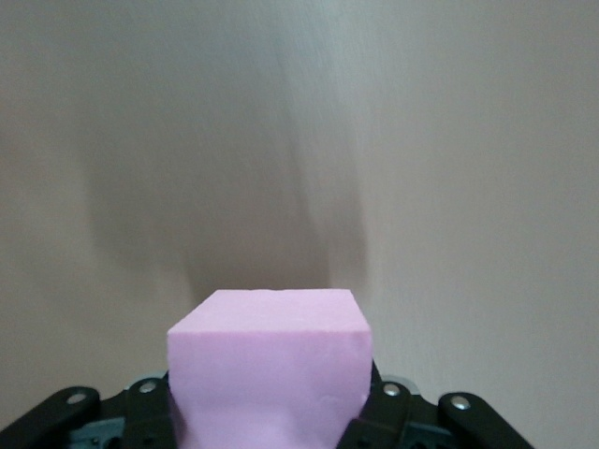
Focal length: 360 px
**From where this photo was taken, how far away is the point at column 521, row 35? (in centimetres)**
approx. 19.4 cm

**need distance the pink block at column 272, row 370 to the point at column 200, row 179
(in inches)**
approx. 4.8 in

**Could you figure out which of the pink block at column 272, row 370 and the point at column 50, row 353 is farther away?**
the point at column 50, row 353

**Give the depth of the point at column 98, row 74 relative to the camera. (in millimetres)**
approx. 196 mm

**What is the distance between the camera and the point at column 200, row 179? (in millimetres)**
approx. 198 mm

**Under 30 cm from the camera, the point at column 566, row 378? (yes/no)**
yes

